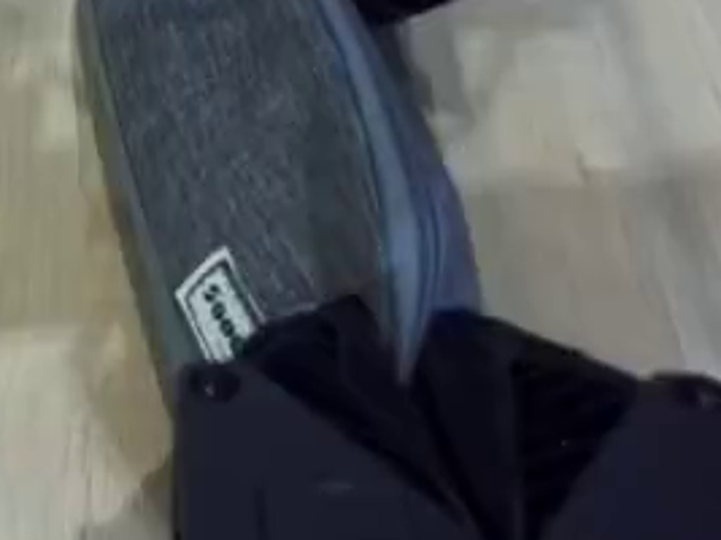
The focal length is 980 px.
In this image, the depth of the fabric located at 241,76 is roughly 23.2 cm.
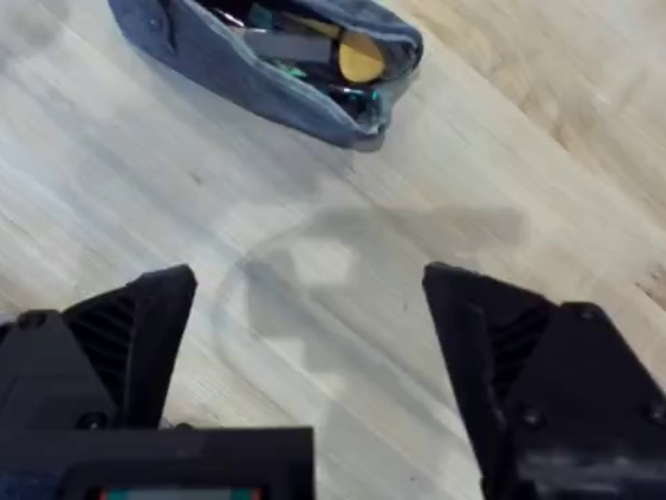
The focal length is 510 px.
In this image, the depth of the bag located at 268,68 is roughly 32.2 cm.
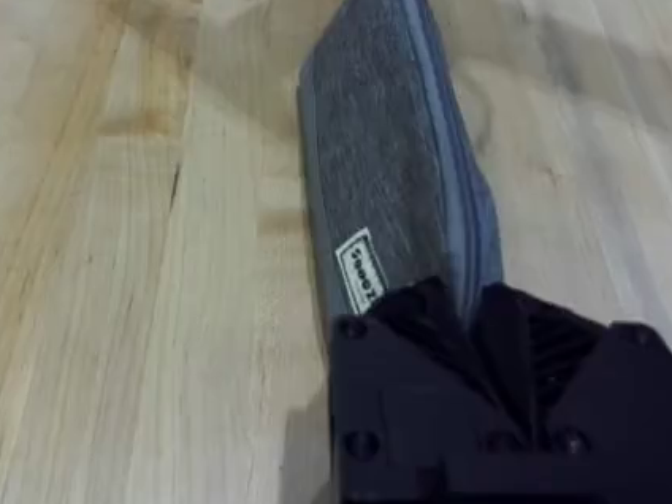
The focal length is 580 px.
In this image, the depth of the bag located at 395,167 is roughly 22.5 cm.
